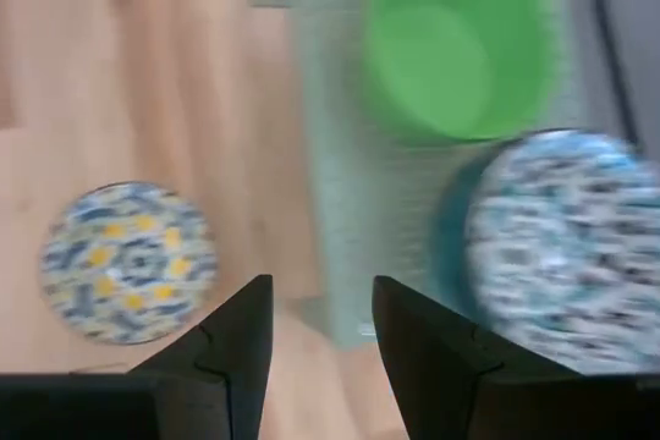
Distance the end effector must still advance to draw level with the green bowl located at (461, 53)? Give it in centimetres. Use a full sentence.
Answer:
The approach depth from the fingertips to the green bowl located at (461, 53) is about 18.2 cm.
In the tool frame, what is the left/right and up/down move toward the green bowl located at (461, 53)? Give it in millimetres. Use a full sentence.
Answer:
Move the gripper 103 mm to the right and 69 mm up.
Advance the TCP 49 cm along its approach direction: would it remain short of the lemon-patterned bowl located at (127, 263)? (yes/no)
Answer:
no
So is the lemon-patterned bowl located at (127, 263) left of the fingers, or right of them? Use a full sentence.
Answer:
Aligning the TCP with the lemon-patterned bowl located at (127, 263) requires a shift to the left.
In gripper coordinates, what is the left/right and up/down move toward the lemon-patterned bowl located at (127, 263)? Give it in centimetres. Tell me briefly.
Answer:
Go 14.5 cm to the left and 9.4 cm down.
